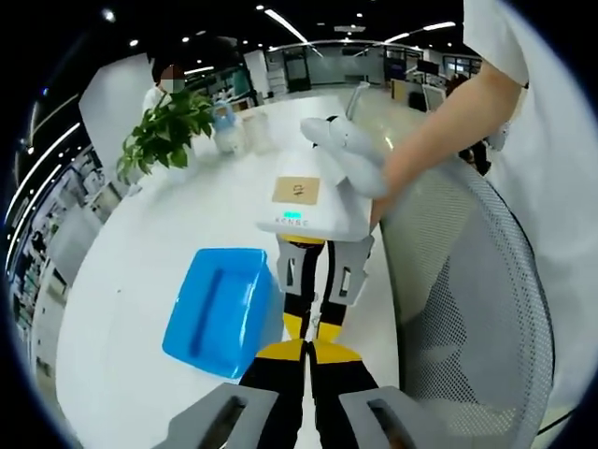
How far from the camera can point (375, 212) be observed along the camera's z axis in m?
0.169

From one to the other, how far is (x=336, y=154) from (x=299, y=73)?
5642 millimetres

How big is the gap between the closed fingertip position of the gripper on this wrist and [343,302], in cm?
5.6

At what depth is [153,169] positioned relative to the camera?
816 mm

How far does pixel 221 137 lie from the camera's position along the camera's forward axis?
1.980ft

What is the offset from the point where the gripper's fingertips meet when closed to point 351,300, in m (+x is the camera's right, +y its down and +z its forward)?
(0.034, -0.009, 0.047)

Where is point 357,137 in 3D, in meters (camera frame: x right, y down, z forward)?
(0.022, -0.048, 0.079)

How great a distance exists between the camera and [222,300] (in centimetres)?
27.1

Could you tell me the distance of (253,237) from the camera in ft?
1.153

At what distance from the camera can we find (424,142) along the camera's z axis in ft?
0.532

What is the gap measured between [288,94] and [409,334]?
5639 millimetres

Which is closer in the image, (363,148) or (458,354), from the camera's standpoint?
(363,148)

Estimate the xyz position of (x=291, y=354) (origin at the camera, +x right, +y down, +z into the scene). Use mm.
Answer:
(-8, 52, 83)

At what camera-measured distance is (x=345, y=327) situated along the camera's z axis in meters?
0.230

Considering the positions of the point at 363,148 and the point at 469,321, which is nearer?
the point at 363,148

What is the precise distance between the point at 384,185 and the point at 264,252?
19.7 centimetres

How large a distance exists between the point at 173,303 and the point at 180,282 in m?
0.043

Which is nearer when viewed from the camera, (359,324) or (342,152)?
(342,152)

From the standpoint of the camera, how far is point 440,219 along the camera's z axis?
23.5 cm

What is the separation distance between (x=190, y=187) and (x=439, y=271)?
677mm

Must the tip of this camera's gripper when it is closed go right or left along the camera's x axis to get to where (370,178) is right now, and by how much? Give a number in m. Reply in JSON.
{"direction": "right", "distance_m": 0.025}

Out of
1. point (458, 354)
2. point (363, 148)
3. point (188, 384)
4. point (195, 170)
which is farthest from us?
point (195, 170)

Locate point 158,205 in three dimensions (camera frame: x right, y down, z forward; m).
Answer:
(-0.506, -0.128, 0.513)

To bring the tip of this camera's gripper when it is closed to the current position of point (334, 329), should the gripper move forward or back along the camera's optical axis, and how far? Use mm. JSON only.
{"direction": "forward", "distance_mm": 56}

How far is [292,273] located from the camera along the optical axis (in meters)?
0.179

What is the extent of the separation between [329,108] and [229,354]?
114.8cm

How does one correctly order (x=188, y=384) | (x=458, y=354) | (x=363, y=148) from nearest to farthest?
1. (x=363, y=148)
2. (x=458, y=354)
3. (x=188, y=384)
